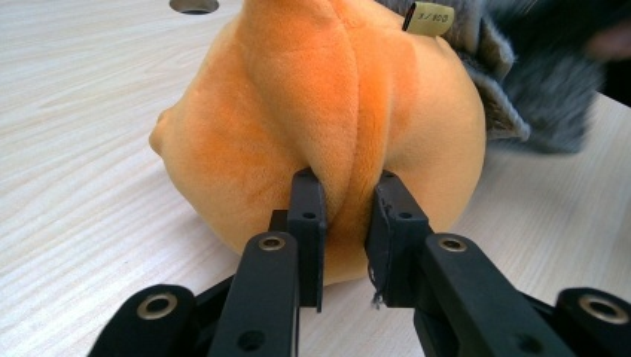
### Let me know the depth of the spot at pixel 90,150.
That's 19.8 centimetres.

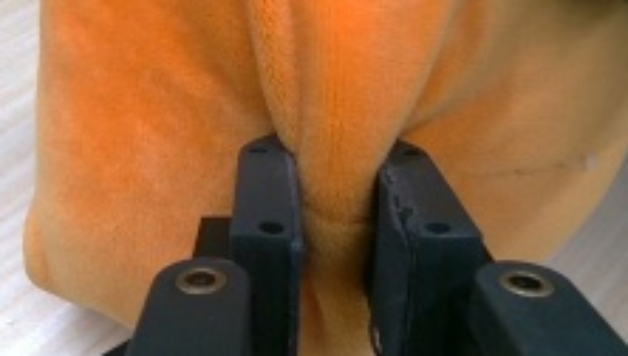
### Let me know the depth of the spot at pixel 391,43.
That's 10.3 centimetres.

